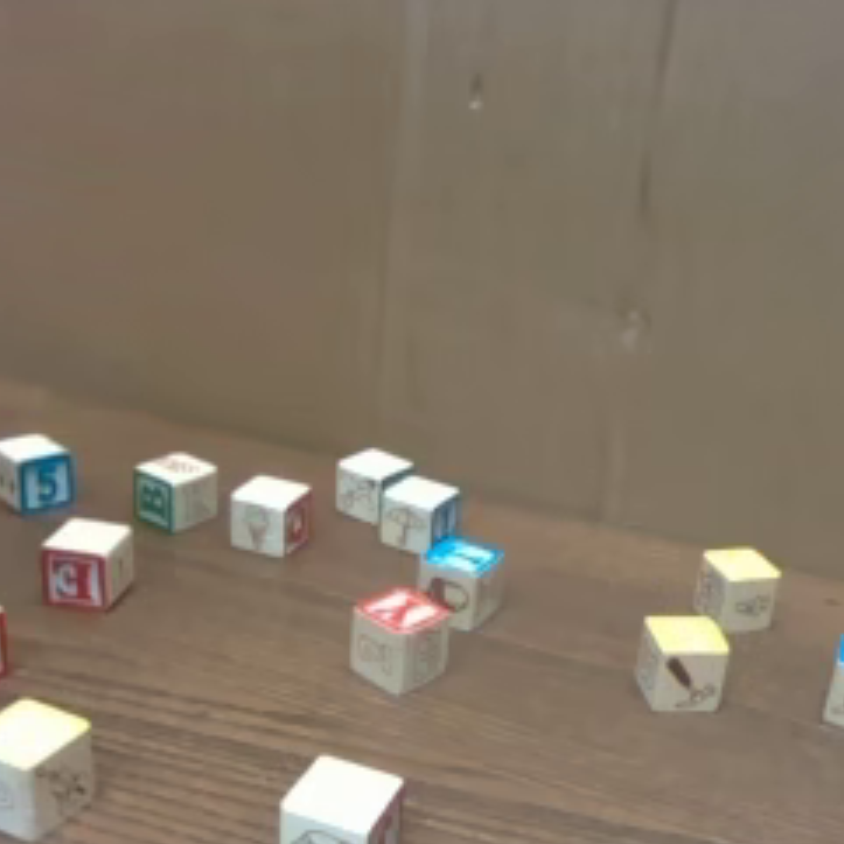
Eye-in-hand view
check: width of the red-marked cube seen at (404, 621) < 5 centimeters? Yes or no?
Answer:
yes
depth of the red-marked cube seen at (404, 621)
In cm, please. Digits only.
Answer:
46.3
